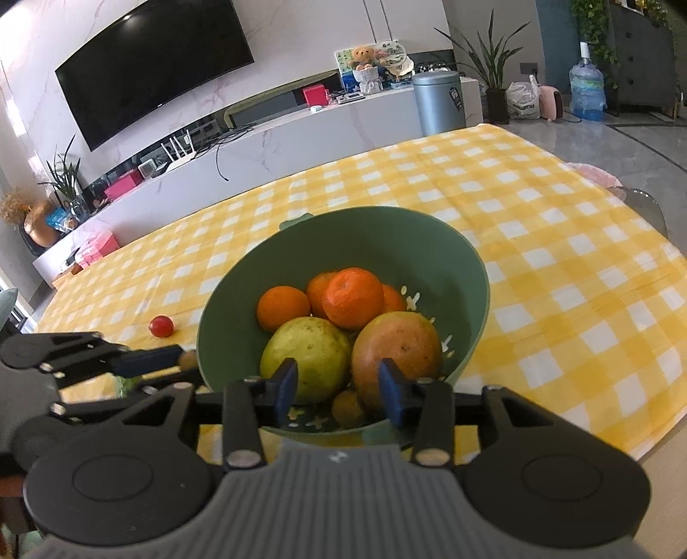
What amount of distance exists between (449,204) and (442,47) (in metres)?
1.853

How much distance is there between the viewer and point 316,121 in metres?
1.535

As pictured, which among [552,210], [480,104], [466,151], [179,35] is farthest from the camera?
[480,104]

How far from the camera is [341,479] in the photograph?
4.8 cm

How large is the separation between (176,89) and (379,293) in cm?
191.4

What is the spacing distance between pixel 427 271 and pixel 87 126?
2.261 m

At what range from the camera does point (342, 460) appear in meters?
0.053

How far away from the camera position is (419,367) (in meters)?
0.178

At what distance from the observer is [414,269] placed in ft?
0.868

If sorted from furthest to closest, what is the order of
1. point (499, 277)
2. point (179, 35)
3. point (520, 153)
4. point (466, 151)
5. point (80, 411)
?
point (179, 35) > point (466, 151) > point (520, 153) > point (499, 277) > point (80, 411)

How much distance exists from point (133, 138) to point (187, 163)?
1.830ft

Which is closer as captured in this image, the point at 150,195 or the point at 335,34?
the point at 335,34

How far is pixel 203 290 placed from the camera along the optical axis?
1.284 feet

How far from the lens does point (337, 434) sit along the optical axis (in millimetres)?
123

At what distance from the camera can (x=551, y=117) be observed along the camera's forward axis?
1.513 metres

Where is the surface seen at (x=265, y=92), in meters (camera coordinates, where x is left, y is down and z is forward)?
(0.439, -1.174, 1.617)

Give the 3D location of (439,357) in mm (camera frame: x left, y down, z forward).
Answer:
(-61, 41, 186)

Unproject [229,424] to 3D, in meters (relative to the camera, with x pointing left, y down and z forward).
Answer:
(0.028, 0.034, 0.073)

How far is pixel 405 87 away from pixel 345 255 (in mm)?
1664

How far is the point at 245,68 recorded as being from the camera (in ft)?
4.841

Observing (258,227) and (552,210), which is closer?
(552,210)

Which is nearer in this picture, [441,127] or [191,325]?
[191,325]

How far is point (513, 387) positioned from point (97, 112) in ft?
7.565
